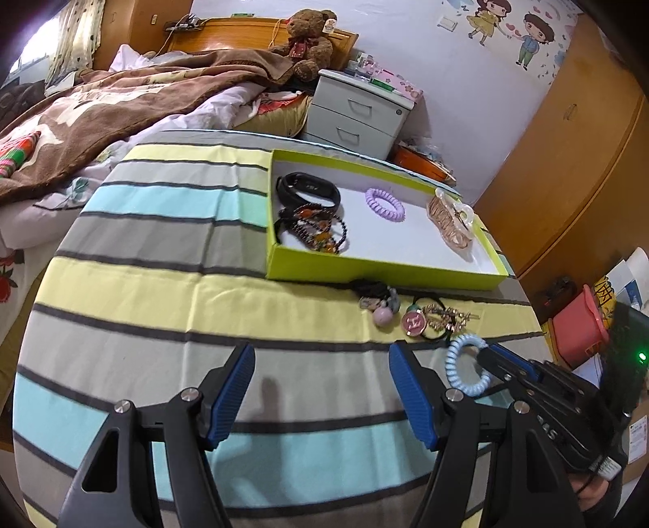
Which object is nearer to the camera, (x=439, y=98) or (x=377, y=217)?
(x=377, y=217)

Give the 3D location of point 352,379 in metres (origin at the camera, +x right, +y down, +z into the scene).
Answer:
(0.020, 0.065, 0.152)

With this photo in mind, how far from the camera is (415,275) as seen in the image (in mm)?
201

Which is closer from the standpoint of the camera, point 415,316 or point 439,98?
point 415,316

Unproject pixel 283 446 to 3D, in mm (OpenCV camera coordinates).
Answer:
(-21, 92, 115)

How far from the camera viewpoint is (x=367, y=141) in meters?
0.91

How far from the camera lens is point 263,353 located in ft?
0.48

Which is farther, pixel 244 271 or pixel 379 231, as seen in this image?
pixel 379 231

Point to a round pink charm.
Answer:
(414,323)

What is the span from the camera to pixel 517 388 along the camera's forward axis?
0.13 m

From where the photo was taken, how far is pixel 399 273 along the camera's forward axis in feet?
0.63

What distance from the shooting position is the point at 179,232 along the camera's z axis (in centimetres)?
17.7

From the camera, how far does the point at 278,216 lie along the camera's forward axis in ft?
0.71

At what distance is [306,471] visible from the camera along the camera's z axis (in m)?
0.11

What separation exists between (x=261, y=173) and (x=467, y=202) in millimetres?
1507

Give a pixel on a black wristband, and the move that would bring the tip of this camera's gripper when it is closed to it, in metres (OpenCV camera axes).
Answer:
[308, 189], offset (-0.012, -0.130, 0.120)

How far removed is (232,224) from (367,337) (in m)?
0.14

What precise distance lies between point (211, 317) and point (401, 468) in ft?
0.52

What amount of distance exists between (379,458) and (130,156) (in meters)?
0.40
